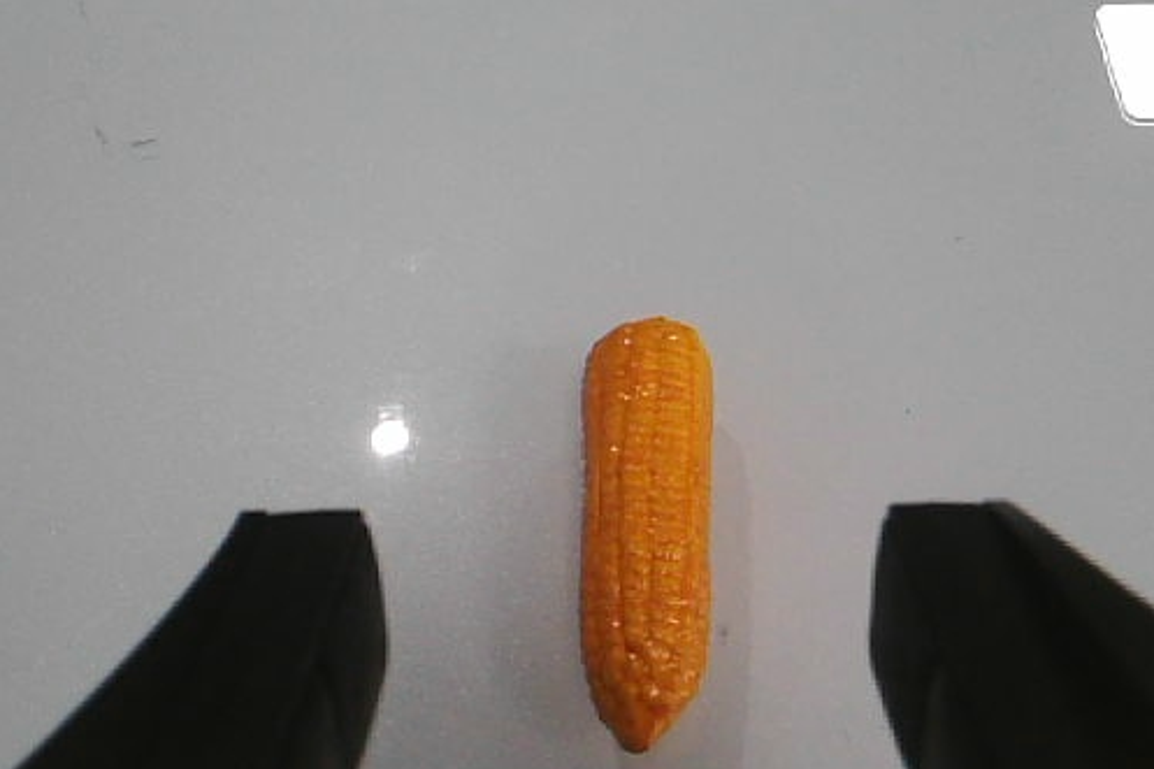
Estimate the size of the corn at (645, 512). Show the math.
Real size ≈ 13.1 cm
Opposite edges: (643, 749), (648, 321)
Size in pixels = √((648 - 643)² + (749 - 321)²) = 428 px
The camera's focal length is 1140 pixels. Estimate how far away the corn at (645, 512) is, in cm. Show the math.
Depth = focal length × real size / size in pixels = 1140 × 13.1 / 428 = 34.9 cm
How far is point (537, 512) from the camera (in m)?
0.39
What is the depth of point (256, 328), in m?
0.44
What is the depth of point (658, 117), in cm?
50.4
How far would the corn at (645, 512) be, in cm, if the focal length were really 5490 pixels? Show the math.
Depth = focal length × real size / size in pixels = 5490 × 13.1 / 428 = 168.0 cm
